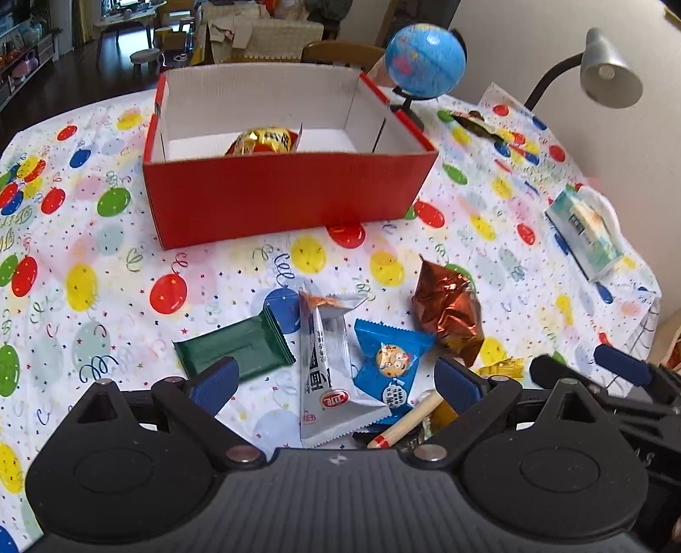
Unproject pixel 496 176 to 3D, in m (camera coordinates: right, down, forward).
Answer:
(0.288, -0.194, 0.501)

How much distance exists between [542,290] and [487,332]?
0.480 feet

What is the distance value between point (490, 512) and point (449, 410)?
21.4 centimetres

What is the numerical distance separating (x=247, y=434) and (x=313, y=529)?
19.9 cm

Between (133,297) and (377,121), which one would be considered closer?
(133,297)

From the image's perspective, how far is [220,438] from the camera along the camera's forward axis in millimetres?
64

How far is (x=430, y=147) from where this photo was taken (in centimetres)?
30.3

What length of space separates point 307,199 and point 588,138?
2.835 ft

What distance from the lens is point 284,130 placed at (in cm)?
32.4

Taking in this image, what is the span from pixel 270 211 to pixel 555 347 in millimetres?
375

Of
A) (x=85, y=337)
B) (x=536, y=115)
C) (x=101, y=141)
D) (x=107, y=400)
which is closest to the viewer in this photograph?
(x=107, y=400)

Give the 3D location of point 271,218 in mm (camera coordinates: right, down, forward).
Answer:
(-63, -62, 297)

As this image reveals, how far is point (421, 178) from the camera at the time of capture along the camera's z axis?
1.043ft

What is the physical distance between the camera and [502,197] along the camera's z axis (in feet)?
1.581

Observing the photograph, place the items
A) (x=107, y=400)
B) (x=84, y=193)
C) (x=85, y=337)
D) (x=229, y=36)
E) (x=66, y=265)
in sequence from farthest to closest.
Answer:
(x=229, y=36) > (x=84, y=193) > (x=66, y=265) > (x=85, y=337) > (x=107, y=400)

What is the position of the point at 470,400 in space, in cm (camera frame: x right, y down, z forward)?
(4.7, 4.1, 10.0)

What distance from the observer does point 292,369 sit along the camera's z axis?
0.825 feet

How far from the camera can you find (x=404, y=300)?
31.6 cm

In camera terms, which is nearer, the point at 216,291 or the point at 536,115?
the point at 216,291

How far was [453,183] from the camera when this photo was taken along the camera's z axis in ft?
1.510

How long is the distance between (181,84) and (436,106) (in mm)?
513

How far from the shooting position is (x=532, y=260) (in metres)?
0.413

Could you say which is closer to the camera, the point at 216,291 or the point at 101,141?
the point at 216,291
